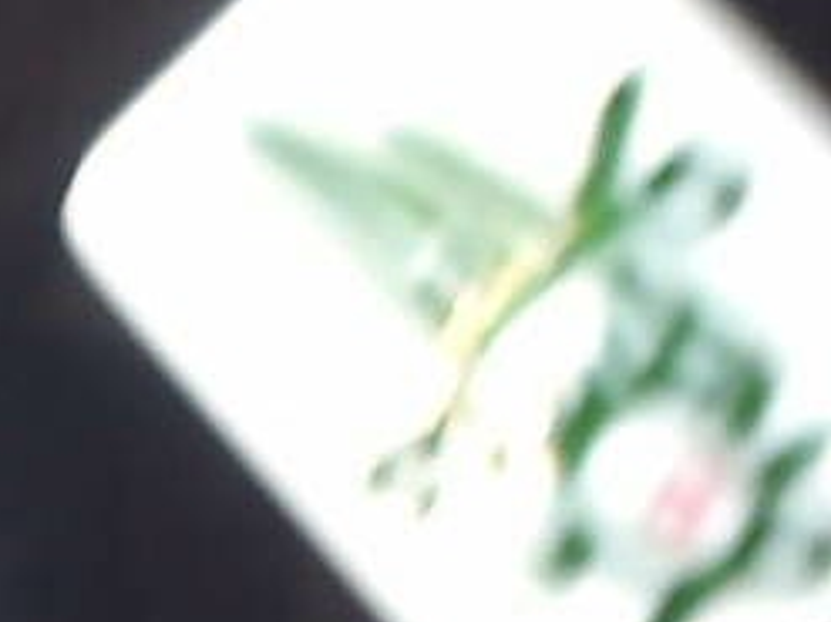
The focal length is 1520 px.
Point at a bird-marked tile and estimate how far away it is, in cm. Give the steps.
Position in the image: (583, 294)
Edges: (331, 552), (806, 90)
Span in the image = sqrt((806 - 331)^2 + (552 - 90)^2) = 663 px
True span: about 3.2 cm
Depth = focal length * true span / span in the image = 1520 * 3.2 / 663 = 7.3 cm
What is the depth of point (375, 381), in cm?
7.6
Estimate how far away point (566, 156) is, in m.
0.07
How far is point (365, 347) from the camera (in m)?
0.08
